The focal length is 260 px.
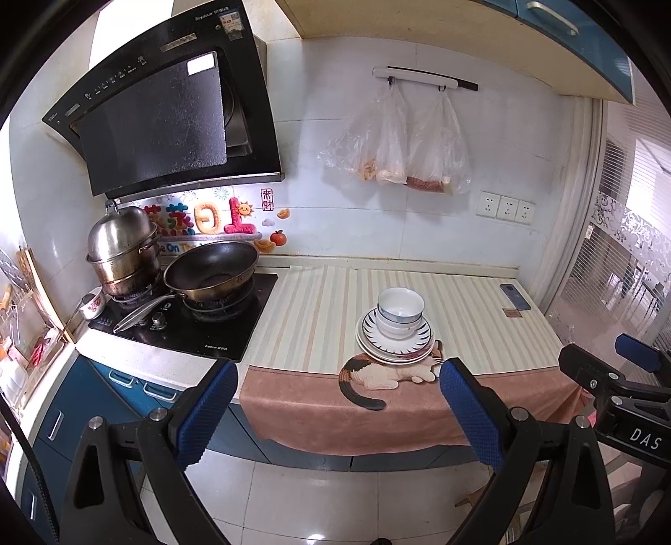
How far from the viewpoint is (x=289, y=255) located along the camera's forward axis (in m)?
0.952

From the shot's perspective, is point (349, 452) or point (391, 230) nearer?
point (349, 452)

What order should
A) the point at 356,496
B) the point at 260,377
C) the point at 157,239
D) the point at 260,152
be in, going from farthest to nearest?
the point at 356,496, the point at 157,239, the point at 260,152, the point at 260,377

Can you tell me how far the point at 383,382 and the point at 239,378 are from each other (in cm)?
33.9

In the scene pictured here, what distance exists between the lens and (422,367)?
58.4cm

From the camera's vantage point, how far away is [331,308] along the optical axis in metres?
0.768

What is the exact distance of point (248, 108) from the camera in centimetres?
51.6

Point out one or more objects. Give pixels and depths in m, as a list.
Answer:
- black hob (189, 323): 0.682 m
- wok (212, 273): 0.774 m
- steel steamer pot (122, 252): 0.597 m

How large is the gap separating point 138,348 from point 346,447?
2.174 feet

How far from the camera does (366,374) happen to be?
57.2cm

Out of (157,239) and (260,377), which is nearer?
(260,377)

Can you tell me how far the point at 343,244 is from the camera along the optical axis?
915 mm

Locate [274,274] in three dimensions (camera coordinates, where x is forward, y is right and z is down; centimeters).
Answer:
(91.4, -22.9, -3.4)

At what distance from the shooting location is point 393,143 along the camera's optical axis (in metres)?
0.620

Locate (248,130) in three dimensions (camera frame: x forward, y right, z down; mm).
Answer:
(577, -241, -418)

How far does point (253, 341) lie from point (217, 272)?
28.6 cm

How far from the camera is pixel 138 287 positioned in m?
0.688

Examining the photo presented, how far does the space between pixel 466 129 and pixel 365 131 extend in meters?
0.342
